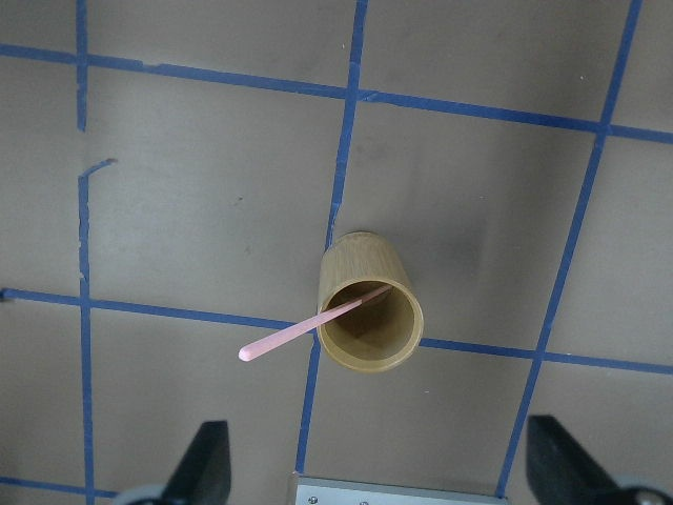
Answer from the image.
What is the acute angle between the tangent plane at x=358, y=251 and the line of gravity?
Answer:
0 deg
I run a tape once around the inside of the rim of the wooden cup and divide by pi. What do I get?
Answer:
3.0 inches
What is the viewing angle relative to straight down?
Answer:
17 deg
